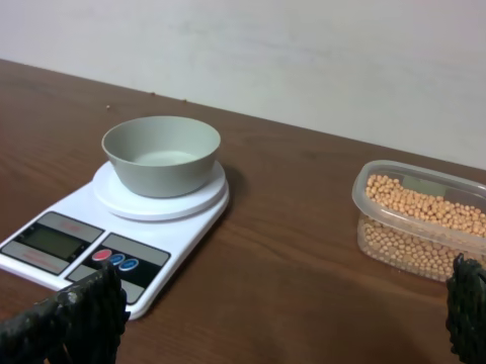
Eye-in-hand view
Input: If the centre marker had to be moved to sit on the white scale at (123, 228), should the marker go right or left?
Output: left
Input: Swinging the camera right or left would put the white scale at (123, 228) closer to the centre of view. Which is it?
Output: left
